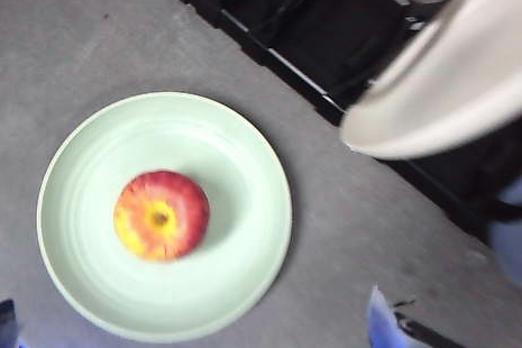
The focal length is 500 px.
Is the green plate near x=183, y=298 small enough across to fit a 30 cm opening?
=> yes
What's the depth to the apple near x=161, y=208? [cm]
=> 35.1 cm, roughly.
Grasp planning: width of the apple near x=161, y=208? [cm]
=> 6.6 cm, roughly.
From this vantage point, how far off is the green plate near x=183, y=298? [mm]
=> The depth is 401 mm.
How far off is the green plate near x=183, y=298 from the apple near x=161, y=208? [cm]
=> That's roughly 8.8 cm.
